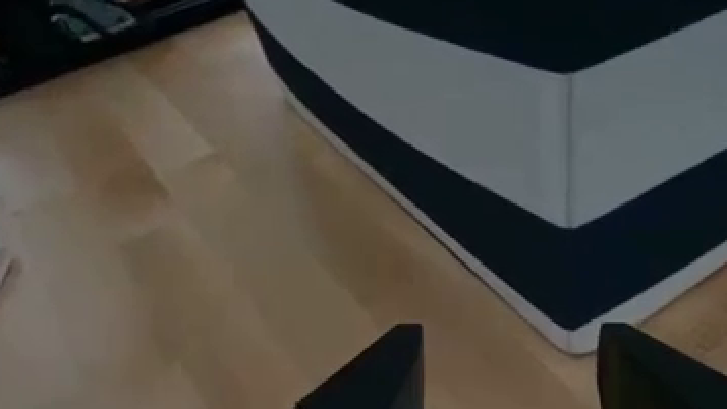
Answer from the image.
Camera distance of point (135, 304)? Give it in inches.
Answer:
14.7 in
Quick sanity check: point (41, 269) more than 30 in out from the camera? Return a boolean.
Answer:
false
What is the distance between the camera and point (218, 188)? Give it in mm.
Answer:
448 mm
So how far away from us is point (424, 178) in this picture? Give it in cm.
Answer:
31.7 cm
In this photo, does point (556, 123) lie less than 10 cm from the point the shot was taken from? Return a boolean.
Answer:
false
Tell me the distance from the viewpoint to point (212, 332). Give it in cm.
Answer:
34.4 cm
